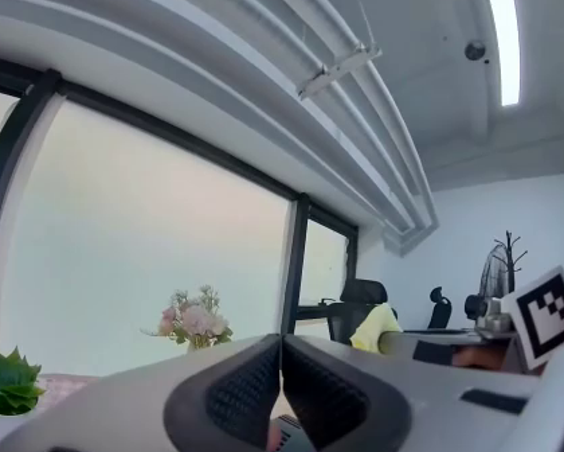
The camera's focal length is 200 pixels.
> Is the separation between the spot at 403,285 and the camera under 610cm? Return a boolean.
True
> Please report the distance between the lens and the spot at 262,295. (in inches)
51.3in
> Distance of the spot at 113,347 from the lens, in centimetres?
66.9cm
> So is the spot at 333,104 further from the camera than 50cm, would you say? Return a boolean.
True
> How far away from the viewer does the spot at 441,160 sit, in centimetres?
255.7cm
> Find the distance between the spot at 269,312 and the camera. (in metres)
1.320m
